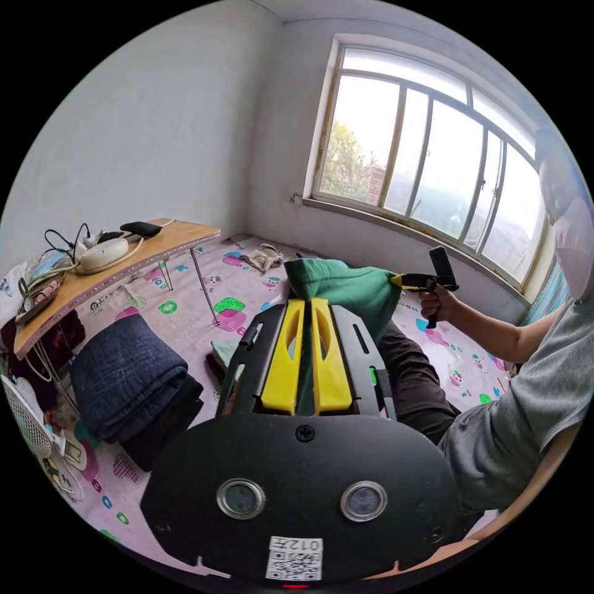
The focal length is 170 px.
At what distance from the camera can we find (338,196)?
5.922ft

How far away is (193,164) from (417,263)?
2.59 meters

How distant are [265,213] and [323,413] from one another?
2.41m

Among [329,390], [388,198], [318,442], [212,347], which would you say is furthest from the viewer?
[388,198]

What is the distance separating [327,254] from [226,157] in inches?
65.87

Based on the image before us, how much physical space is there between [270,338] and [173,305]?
1.23m

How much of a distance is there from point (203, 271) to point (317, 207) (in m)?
1.41

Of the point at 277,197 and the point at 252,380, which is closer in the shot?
the point at 252,380

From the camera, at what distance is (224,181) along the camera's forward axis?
159.4 cm

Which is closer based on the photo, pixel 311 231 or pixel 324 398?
pixel 324 398

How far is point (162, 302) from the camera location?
38.63 inches

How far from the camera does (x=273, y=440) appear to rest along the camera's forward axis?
0.04 m

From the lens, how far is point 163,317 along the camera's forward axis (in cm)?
89.4

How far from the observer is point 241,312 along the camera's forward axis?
1.05 meters

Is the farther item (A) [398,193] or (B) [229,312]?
(A) [398,193]

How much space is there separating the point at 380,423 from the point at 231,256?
1.81m

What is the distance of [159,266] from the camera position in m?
1.31

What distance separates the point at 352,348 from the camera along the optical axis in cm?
8.4

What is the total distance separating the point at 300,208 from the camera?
6.274 ft

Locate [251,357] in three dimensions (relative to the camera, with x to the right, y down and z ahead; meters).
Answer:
(-0.024, 0.027, 0.079)

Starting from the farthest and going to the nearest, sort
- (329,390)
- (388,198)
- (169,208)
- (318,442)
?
(388,198) → (169,208) → (329,390) → (318,442)

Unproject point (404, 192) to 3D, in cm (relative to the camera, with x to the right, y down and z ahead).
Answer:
(117.8, -123.5, 151.9)

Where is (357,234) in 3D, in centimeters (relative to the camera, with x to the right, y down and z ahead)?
(64.6, -77.0, 183.9)
